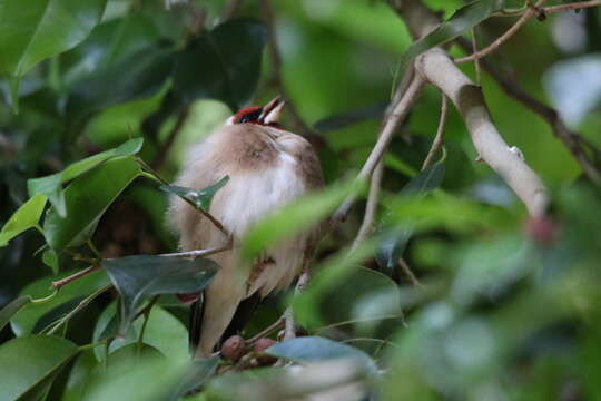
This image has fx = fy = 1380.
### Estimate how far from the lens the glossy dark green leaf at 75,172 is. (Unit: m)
~0.525 metres

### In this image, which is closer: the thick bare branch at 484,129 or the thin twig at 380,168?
The thick bare branch

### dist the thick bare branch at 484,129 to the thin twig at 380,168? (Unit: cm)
~13.6 centimetres

